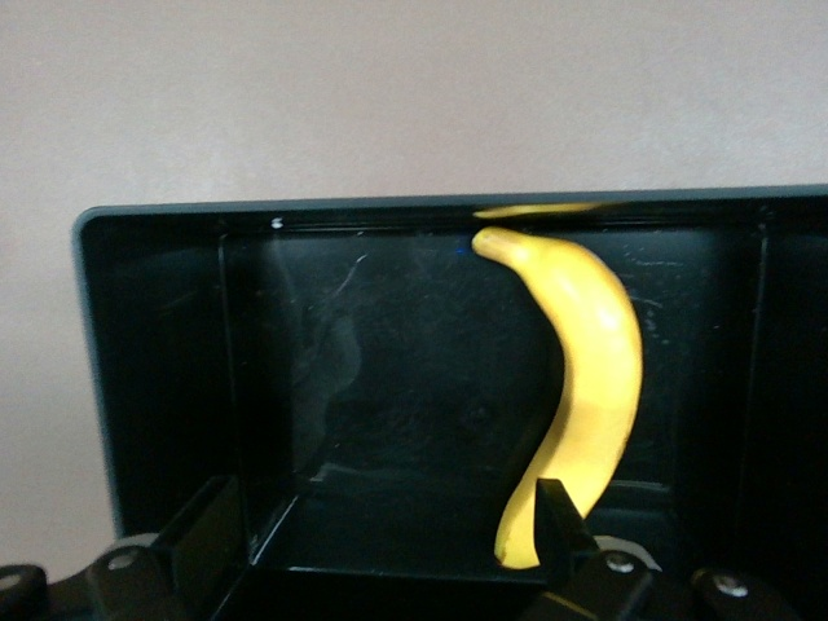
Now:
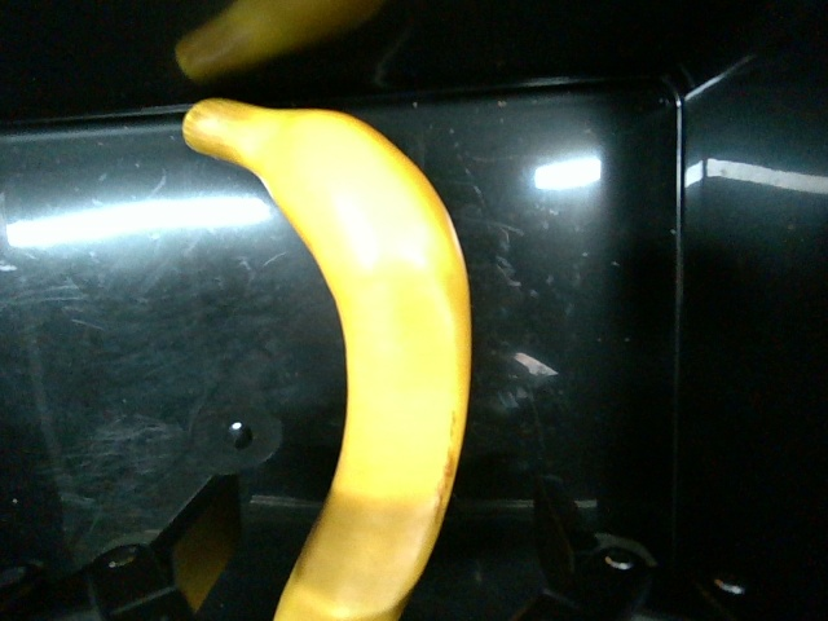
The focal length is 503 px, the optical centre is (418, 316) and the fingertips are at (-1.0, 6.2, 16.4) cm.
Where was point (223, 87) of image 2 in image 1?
[495, 220]
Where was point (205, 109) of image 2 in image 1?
[491, 233]
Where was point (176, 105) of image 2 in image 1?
[460, 224]
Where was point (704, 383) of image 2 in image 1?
[767, 400]
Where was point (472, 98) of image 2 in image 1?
[640, 228]
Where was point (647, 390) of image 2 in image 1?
[731, 402]
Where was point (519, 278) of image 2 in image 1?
[657, 333]
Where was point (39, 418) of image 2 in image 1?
[359, 397]
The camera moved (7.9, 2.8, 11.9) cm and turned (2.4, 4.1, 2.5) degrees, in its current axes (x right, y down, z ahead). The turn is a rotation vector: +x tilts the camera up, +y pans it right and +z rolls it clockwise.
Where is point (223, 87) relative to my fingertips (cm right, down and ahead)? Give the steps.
Same point in image 1: (495, 220)
Lens distortion: small
Corrected for the turn = (495, 220) rotated by (-2.4, -4.1, -2.5) degrees = (454, 240)
Disparity in x = 454 − 223 = 231 px
Pixels from centre = 454 − 418 = 36 px
Depth = (focal length × move right − pixels from centre × move ahead) / disparity = (503 × 7.9 − 36 × 11.9) / 231 = (3973.7 − 428.4) / 231 = 3545.3 / 231 = 15.3 cm
Right of the camera = (x − centre x) × depth / focal length = (223 − 418) × 15.3 / 503 = -5.9 cm
Down from the camera = (y − centre y) × depth / focal length = (87 − 316) × 15.3 / 503 = -7.0 cm
Offset = (right, down, depth) − fingertips = (-5.9, -7.0, 15.3) − (-1.0, 6.2, 16.4) = (-4.9, -13.2, -1.1) cm
Would closing now pinch that exact spot? no
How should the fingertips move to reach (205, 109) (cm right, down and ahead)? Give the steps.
Same point in image 1: (491, 233)
Lens distortion: small
Corrected for the turn = (491, 233) rotated by (-2.4, -4.1, -2.5) degrees = (451, 253)
Disparity in x = 451 − 205 = 246 px
Pixels from centre = 451 − 418 = 33 px
Depth = (focal length × move right − pixels from centre × move ahead) / disparity = (503 × 7.9 − 33 × 11.9) / 246 = (3973.7 − 392.7) / 246 = 3581 / 246 = 14.6 cm
Right of the camera = (x − centre x) × depth / focal length = (205 − 418) × 14.6 / 503 = -6.2 cm
Down from the camera = (y − centre y) × depth / focal length = (109 − 316) × 14.6 / 503 = -6.0 cm
Offset = (right, down, depth) − fingertips = (-6.2, -6.0, 14.6) − (-1.0, 6.2, 16.4) = (-5.2, -12.2, -1.8) cm
Would closing now pinch that exact spot? no
